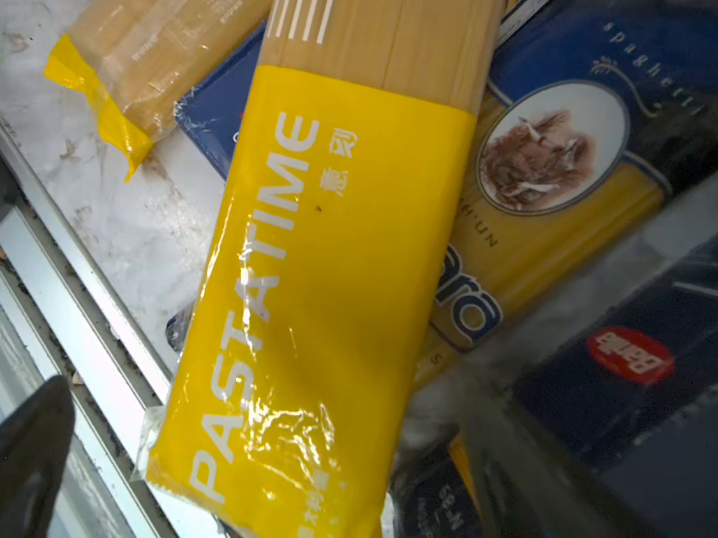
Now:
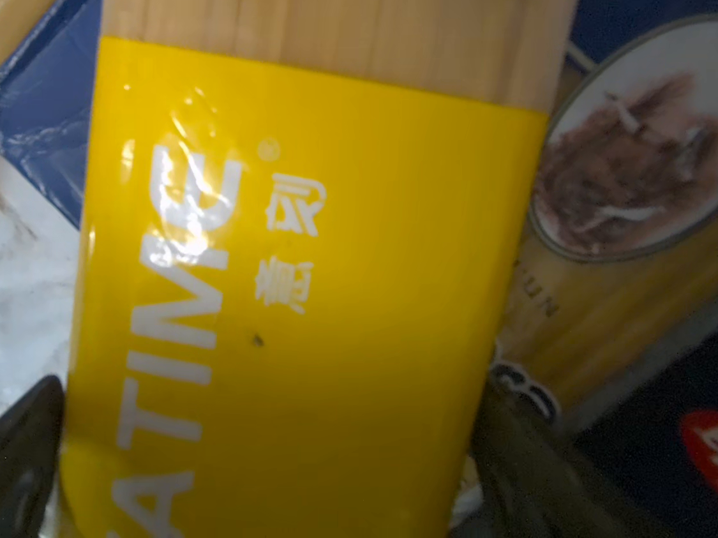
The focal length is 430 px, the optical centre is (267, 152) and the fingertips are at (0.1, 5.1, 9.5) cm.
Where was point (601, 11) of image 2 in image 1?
[515, 75]
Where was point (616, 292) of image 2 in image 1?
[534, 237]
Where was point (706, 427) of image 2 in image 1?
[600, 335]
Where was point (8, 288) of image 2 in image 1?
[159, 229]
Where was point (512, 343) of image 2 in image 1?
[469, 261]
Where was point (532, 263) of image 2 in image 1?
[480, 213]
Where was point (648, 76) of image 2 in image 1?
[543, 110]
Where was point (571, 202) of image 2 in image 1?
[503, 178]
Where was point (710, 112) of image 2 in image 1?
[580, 132]
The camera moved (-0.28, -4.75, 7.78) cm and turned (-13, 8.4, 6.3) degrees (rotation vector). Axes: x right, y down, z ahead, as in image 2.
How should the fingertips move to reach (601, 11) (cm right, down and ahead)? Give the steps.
In image 1: (515, 75)
Lens distortion: small
With the camera's turn undone = (515, 75) rotated by (13, -8.4, -6.3) degrees = (437, -47)
Parallax in x = 437 - 601 = -164 px
Pixels from centre = 437 - 267 = 170 px
Depth = (focal length * move right - pixels from centre * move ahead) / parallax = (430 * (-0.28) - 170 * 7.78) / (-164) = (-120.4 - 1322.6) / (-164) = -1443 / (-164) = 8.8 cm
Right of the camera: about 6.8 cm
Down from the camera: about -2.7 cm
From the fingertips = (right, down, depth) - fingertips = (6.8, -2.7, 8.8) - (0.1, 5.1, 9.5) = (6.7, -7.8, -0.7) cm
Is that point where the fingertips would close? no
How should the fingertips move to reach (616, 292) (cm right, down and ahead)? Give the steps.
In image 1: (534, 237)
Lens distortion: small
With the camera's turn undone = (534, 237) rotated by (13, -8.4, -6.3) degrees = (453, 112)
Parallax in y = 112 - 292 = -180 px
Pixels from centre = 112 - 152 = -40 px
Depth = (focal length * move down - pixels from centre * move ahead) / parallax = (430 * (-4.75) - (-40) * 7.78) / (-180) = (-2042.5 - (-311.2)) / (-180) = -1731.3 / (-180) = 9.6 cm
Right of the camera: about 7.8 cm
Down from the camera: about 2.9 cm
From the fingertips = (right, down, depth) - fingertips = (7.8, 2.9, 9.6) - (0.1, 5.1, 9.5) = (7.7, -2.2, 0.1) cm
Is that point where the fingertips would close? no
